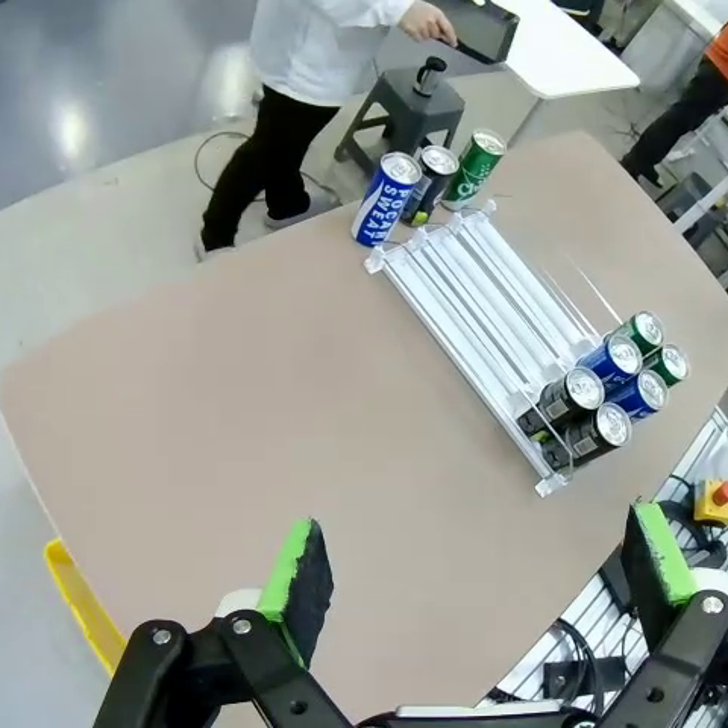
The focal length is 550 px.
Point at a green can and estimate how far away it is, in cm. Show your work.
Location: (645, 329)
Edges: (628, 318), (655, 349)
Apparent span = √((655 - 628)² + (349 - 318)²) = 41 px
Real span ≈ 5.2 cm
Depth = focal length × real span / apparent span = 550 × 5.2 / 41 = 69.8 cm
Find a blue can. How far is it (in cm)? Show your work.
Location: (615, 360)
Edges: (601, 346), (628, 380)
Apparent span = √((628 - 601)² + (380 - 346)²) = 43 px
Real span ≈ 5.2 cm
Depth = focal length × real span / apparent span = 550 × 5.2 / 43 = 66.5 cm
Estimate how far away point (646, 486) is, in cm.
74.5
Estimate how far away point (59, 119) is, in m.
1.565
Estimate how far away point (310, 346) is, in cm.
62.5
